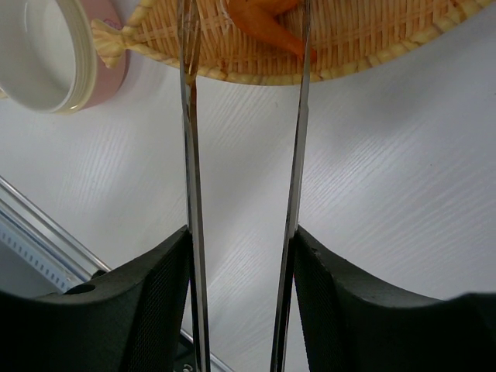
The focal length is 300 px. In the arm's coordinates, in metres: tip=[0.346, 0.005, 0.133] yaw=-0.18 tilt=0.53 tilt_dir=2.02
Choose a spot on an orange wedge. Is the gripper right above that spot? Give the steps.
Orange wedge: pixel (268, 18)
Where the gripper would land: (290, 153)
Offset right in the image ≈ -0.016 m
Offset up in the image ≈ 0.097 m
Image right, in the arm's axes = (cos(yaw), sin(yaw)) = (cos(-0.18), sin(-0.18)) = (0.984, -0.179)
Image up, in the arm's axes = (-sin(yaw), cos(yaw)) = (0.179, 0.984)
Move = offset right · image right + offset up · image up = -0.016 · (0.984, -0.179) + 0.097 · (0.179, 0.984) = (0.002, 0.098) m
New position = tip + move = (0.346, 0.005) + (0.002, 0.098) = (0.348, 0.103) m
Length of the move = √(0.002² + 0.098²) = 0.098 m
Lined up (within 0.02 m)? 0.098 ≥ 0.02, so no
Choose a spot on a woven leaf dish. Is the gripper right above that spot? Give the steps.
Woven leaf dish: pixel (372, 39)
Where the gripper would land: (290, 153)
Offset right in the image ≈ 0.050 m
Offset up in the image ≈ 0.085 m
Image right, in the arm's axes = (cos(yaw), sin(yaw)) = (cos(-0.18), sin(-0.18)) = (0.984, -0.179)
Image up, in the arm's axes = (-sin(yaw), cos(yaw)) = (0.179, 0.984)
Move = offset right · image right + offset up · image up = 0.050 · (0.984, -0.179) + 0.085 · (0.179, 0.984) = (0.064, 0.075) m
New position = tip + move = (0.346, 0.005) + (0.064, 0.075) = (0.410, 0.080) m
Length of the move = √(0.064² + 0.075²) = 0.099 m
Lined up (within 0.02 m)? 0.099 ≥ 0.02, so no
